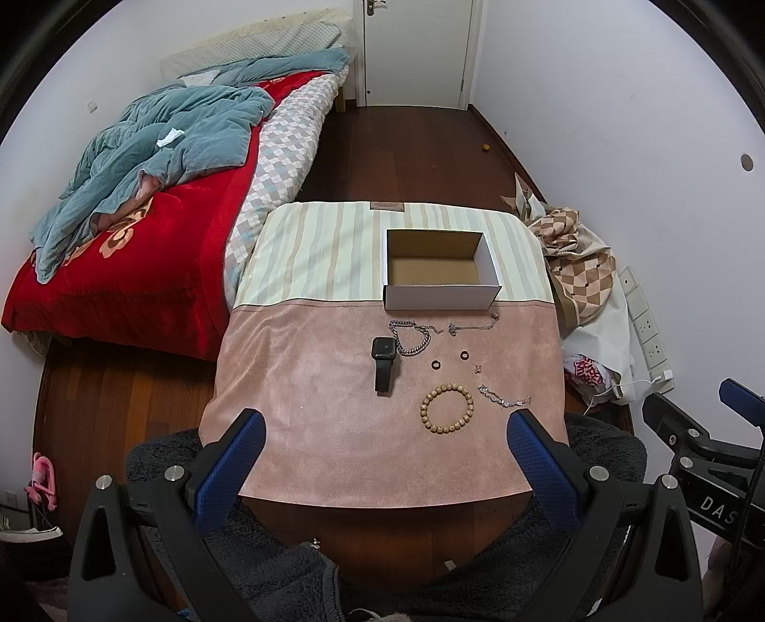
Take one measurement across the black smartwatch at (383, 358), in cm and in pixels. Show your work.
Physical size: about 7.8 cm
Endpoints: (383, 337), (383, 392)
Size in pixels = 392 - 337 = 55 px
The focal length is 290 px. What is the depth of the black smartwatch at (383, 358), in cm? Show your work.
Depth = focal length * physical size / size in pixels = 290 * 7.8 / 55 = 41.1 cm
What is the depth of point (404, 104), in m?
1.985
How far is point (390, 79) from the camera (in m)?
1.759
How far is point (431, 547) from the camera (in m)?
0.644
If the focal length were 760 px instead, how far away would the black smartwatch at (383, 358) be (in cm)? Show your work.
Depth = focal length * physical size / size in pixels = 760 * 7.8 / 55 = 107.8 cm
